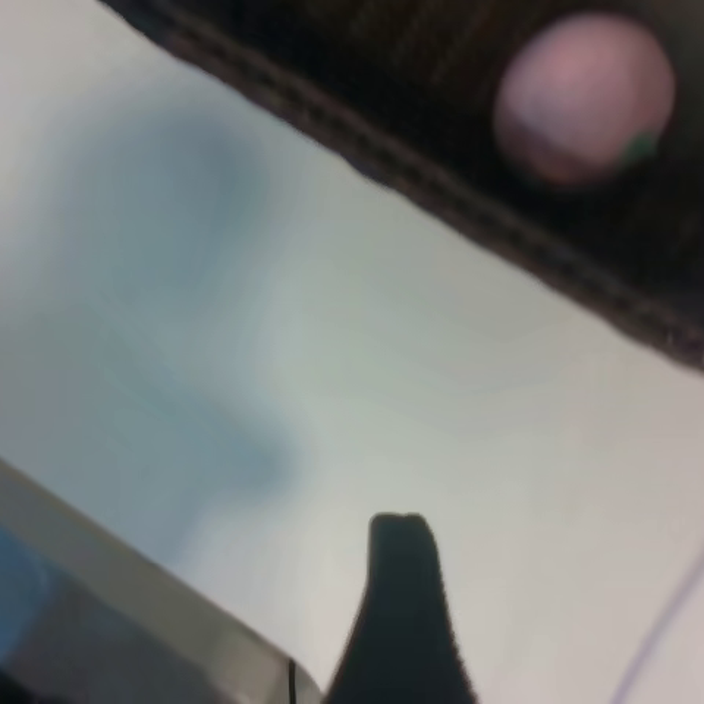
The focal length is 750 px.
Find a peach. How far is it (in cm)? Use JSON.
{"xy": [580, 96], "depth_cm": 27.7}
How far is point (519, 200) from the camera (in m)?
0.309
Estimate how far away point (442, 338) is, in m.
0.366
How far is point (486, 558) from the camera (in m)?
0.355
